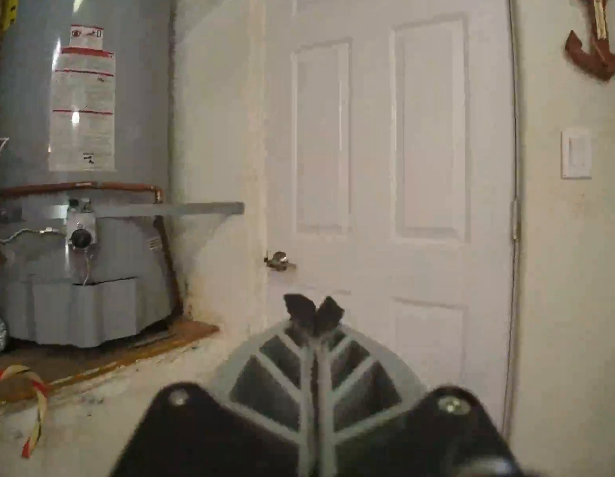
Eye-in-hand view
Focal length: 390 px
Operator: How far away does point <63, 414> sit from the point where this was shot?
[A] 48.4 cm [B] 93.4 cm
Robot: B
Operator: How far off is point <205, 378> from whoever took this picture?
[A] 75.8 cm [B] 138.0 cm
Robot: B
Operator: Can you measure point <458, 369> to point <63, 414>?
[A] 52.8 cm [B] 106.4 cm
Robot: B
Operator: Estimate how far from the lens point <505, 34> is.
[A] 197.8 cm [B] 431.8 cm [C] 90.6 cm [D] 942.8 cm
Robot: C
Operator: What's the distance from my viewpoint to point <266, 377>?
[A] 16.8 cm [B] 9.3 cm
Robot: B
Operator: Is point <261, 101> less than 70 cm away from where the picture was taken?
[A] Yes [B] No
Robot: B
